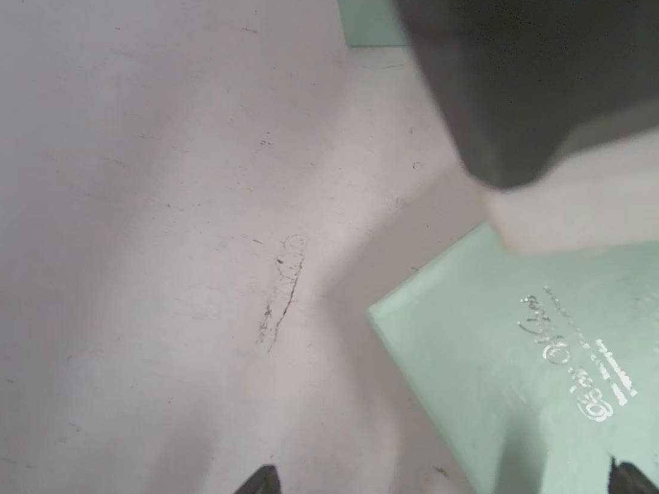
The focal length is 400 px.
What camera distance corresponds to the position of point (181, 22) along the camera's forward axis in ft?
0.595

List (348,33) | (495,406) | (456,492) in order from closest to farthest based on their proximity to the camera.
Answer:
(495,406) < (456,492) < (348,33)

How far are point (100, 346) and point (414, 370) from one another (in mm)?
118

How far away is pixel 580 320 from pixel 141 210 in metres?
0.160

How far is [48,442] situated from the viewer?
163 mm

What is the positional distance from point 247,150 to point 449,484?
0.456 ft

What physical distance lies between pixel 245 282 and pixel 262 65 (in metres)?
0.084

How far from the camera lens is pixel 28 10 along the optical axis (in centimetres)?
19.1

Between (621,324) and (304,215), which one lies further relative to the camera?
(304,215)

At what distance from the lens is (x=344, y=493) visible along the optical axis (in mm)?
144

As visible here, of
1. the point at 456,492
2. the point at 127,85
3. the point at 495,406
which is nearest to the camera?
the point at 495,406

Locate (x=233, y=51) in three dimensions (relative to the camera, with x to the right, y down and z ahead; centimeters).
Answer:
(-3.8, -7.6, 17.6)

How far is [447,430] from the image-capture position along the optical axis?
10.5cm

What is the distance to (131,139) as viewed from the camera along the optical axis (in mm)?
177

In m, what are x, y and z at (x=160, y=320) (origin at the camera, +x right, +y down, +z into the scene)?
(-0.059, 0.025, 0.164)

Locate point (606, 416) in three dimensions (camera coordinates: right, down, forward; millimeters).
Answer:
(77, 44, 101)

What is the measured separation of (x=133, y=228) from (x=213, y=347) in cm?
5.3

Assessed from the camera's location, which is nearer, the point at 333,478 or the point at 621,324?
the point at 621,324

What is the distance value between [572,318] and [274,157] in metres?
0.121

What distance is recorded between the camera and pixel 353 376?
0.150m

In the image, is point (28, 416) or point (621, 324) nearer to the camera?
point (621, 324)

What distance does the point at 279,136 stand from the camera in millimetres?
168

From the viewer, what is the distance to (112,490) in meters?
0.157
